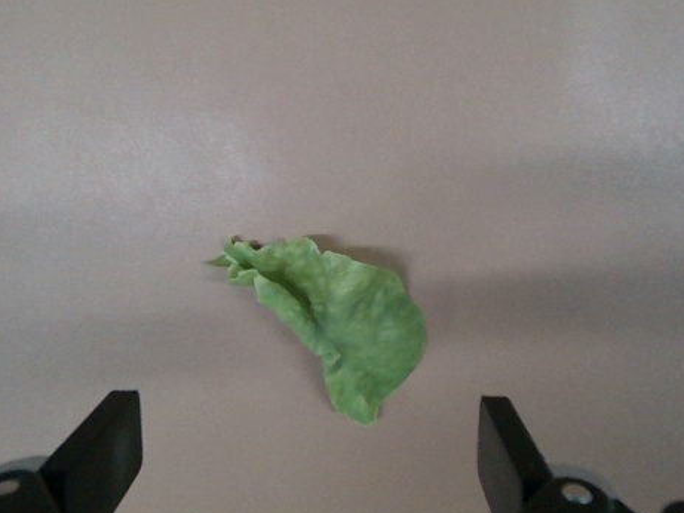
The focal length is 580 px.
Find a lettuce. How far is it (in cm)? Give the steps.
Location: (337, 318)
Edge pixels: (279, 241), (401, 383)
Size in pixels = sqrt((401 - 279)^2 + (383 - 241)^2) = 187 px
Real size: about 11.2 cm
Distance from the camera = focal length * real size / size in pixels = 580 * 11.2 / 187 = 34.7 cm
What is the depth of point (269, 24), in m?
0.34
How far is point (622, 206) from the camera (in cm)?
33.7
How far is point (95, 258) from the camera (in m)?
0.36
